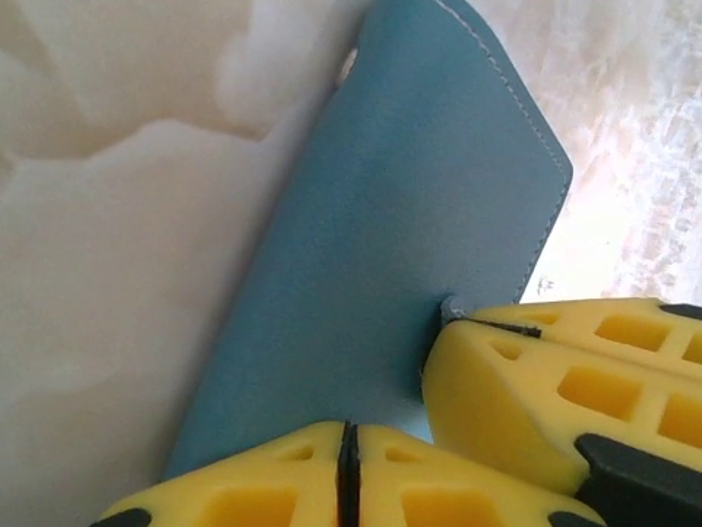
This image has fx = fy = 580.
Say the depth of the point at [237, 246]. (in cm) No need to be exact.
9 cm
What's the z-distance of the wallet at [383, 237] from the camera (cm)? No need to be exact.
9 cm
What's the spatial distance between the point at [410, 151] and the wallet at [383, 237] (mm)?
14 mm
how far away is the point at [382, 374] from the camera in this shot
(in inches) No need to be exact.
4 in
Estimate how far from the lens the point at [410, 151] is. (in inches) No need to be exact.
4 in
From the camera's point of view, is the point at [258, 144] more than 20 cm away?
no
